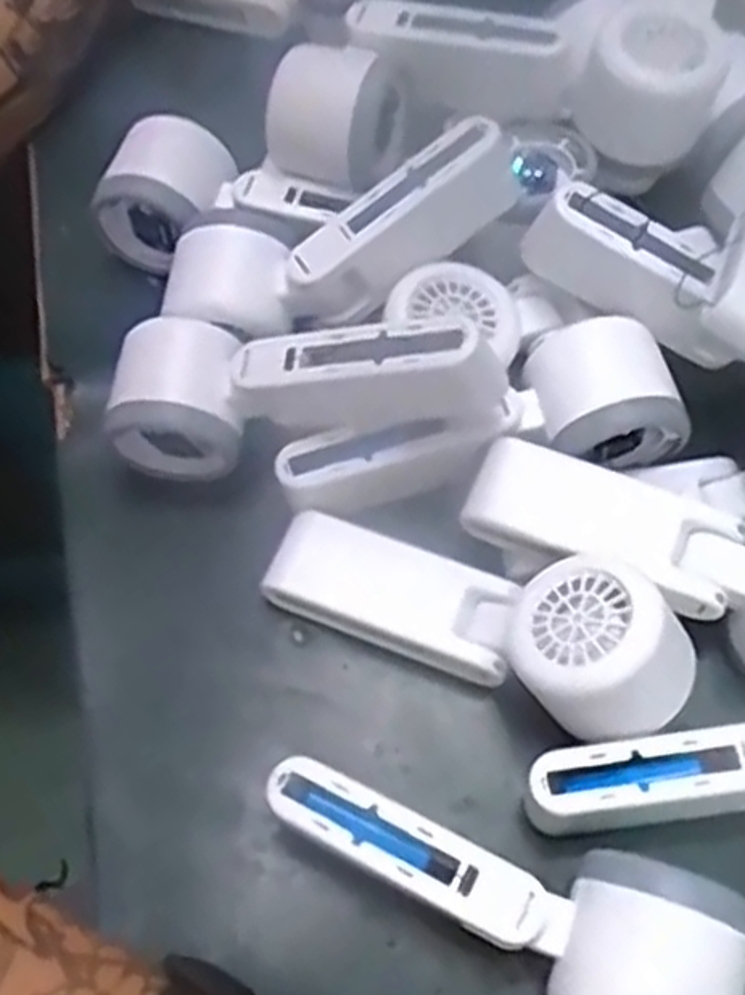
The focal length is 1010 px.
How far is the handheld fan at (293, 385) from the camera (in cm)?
40.8
